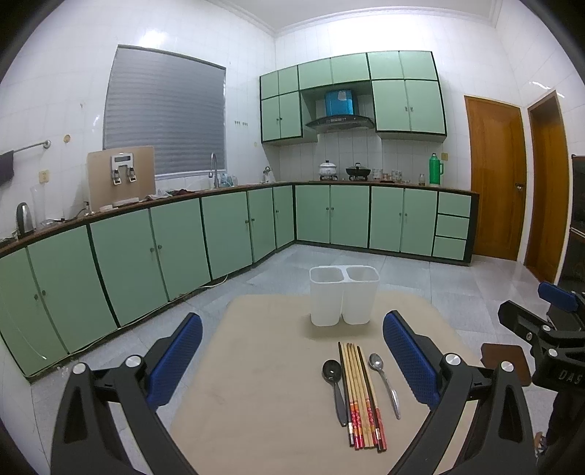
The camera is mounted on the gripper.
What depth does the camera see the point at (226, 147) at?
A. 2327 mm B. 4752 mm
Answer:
A.
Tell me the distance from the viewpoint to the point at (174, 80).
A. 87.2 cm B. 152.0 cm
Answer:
B.
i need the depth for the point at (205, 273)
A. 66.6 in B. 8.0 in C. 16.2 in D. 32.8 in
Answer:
A.
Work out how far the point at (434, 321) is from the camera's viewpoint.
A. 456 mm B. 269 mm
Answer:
A.
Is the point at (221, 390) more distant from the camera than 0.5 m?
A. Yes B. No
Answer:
B.
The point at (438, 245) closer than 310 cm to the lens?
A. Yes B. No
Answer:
A.
